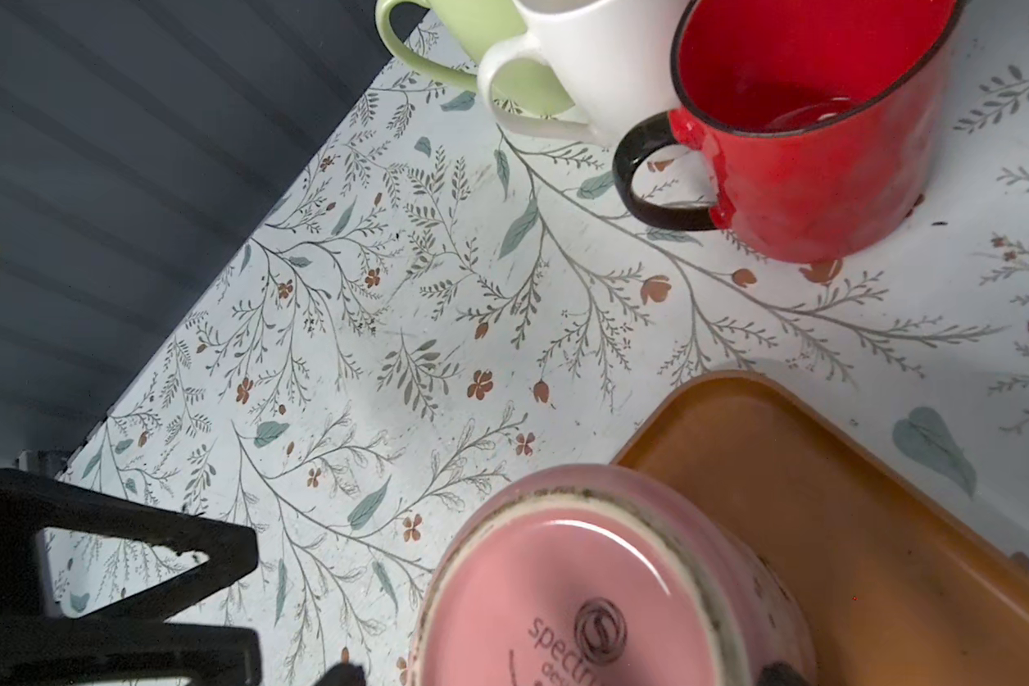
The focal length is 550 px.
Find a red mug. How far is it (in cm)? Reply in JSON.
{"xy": [810, 47], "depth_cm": 22.5}
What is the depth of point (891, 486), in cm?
19.2
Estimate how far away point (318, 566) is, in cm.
31.3
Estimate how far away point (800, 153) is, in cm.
17.7
